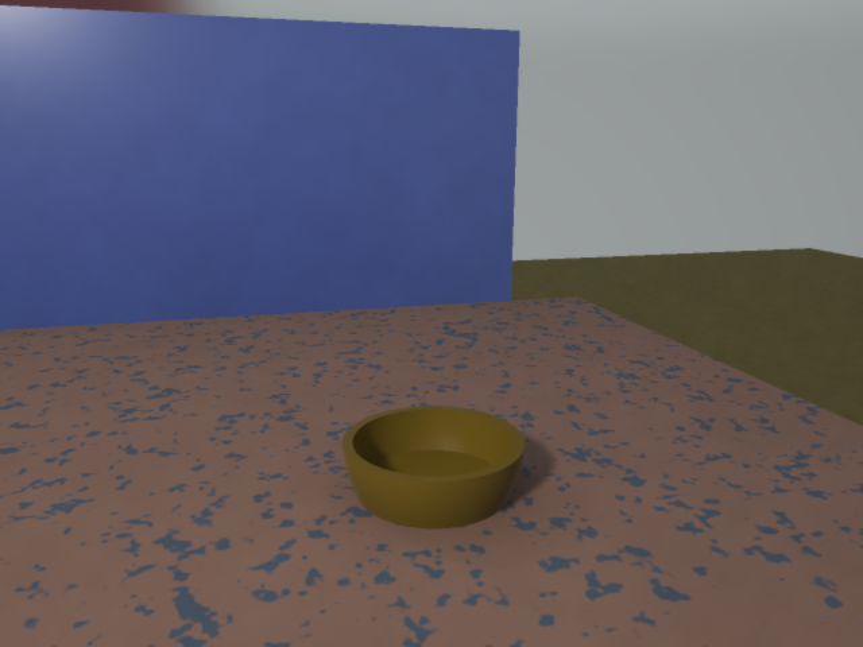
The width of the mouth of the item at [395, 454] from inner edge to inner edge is 65 mm.
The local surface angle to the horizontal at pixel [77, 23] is 90°.
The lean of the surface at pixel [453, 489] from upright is 6°.
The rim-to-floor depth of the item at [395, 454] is 18 mm.
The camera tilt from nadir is 75°.
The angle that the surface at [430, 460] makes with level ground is 0°.
